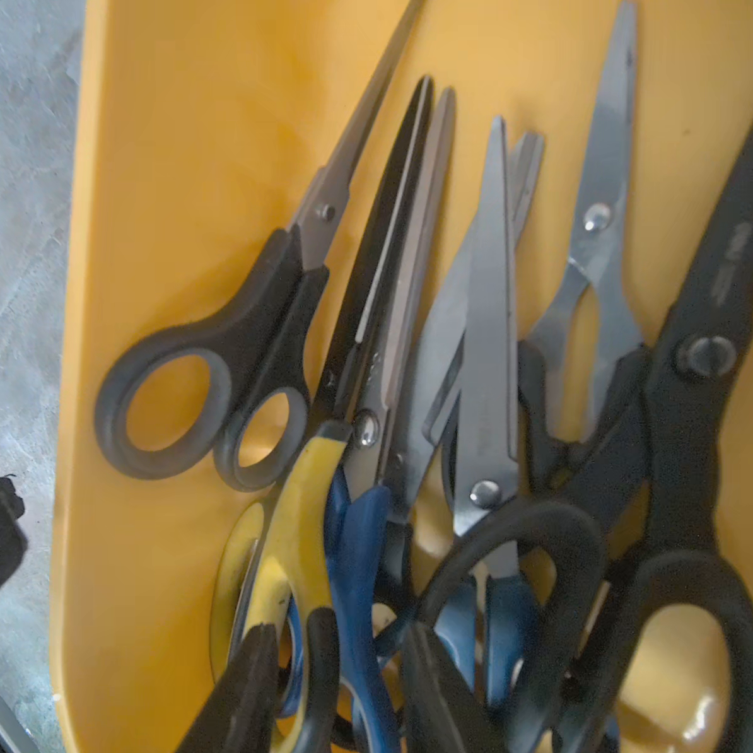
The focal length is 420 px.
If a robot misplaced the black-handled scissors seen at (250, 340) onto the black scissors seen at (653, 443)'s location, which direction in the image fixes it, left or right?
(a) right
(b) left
b
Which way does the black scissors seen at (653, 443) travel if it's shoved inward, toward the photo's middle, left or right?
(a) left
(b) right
a
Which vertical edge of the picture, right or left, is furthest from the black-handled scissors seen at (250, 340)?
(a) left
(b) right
b
